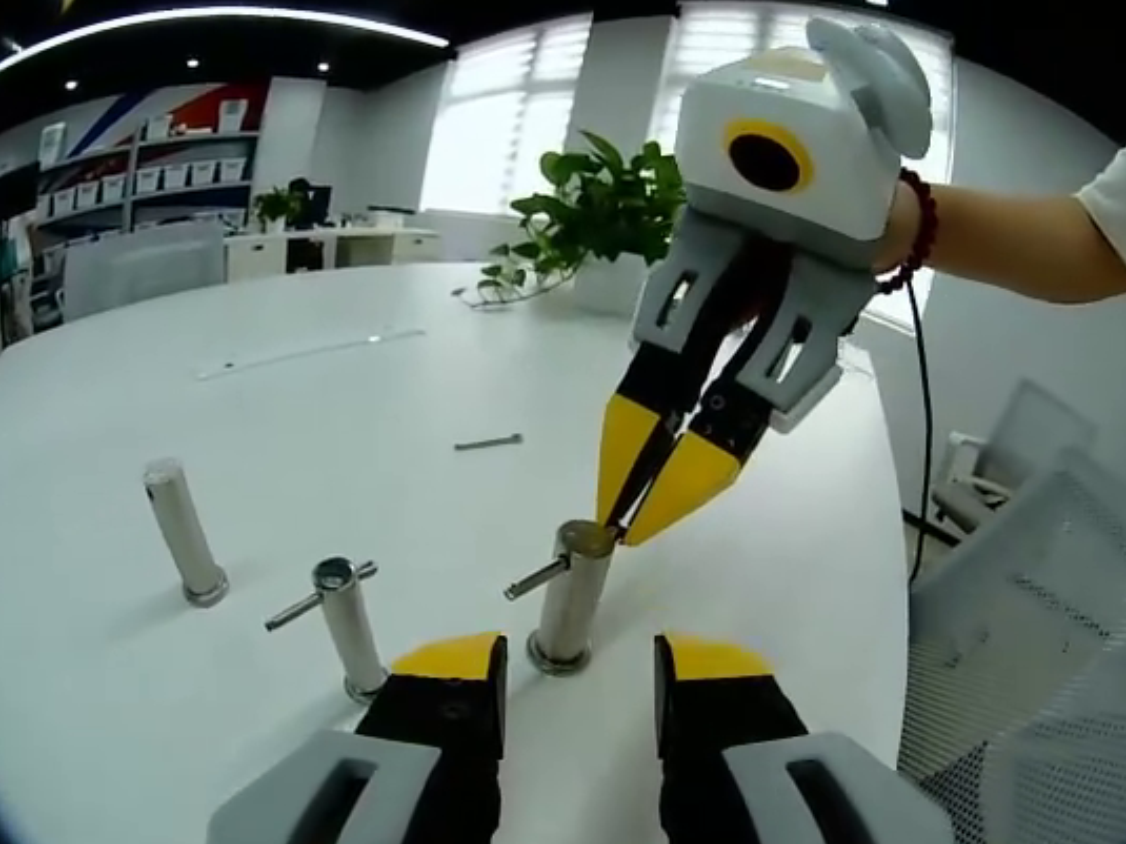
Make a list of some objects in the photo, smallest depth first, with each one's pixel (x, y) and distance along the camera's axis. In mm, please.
metal cylindrical post: [335, 579], 105 mm
metal cylindrical post: [560, 642], 159 mm
green potted plant: [605, 219], 719 mm
white desk: [247, 255], 2039 mm
green potted plant: [276, 207], 2377 mm

